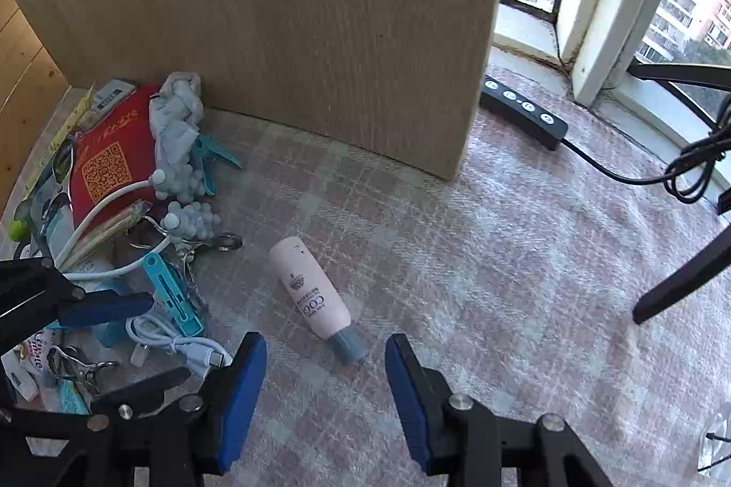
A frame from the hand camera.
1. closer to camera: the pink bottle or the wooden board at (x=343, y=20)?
The wooden board.
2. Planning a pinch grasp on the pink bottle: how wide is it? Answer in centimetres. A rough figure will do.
2 centimeters.
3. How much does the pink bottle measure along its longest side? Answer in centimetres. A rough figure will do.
7 centimeters.
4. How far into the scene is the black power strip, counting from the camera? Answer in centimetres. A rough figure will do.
16 centimeters.
